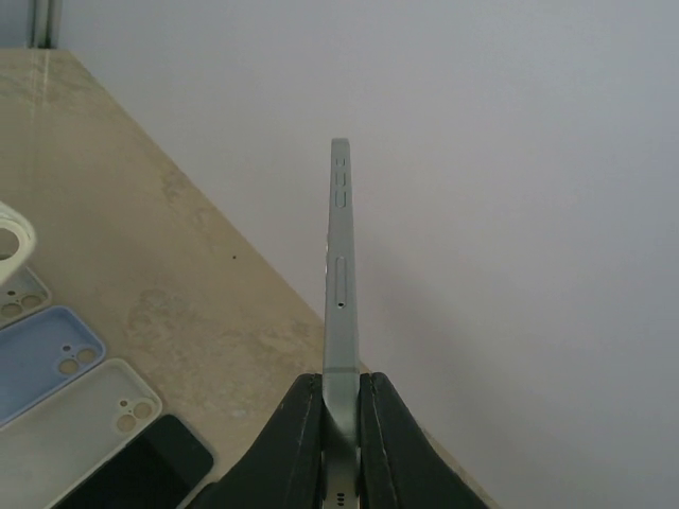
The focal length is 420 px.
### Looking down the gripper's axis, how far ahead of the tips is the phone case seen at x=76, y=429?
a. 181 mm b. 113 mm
a. 181 mm

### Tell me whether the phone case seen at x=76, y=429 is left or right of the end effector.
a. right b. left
b. left

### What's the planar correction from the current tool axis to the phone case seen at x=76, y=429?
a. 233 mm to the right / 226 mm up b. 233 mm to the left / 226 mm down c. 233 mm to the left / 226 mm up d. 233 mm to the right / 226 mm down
b. 233 mm to the left / 226 mm down

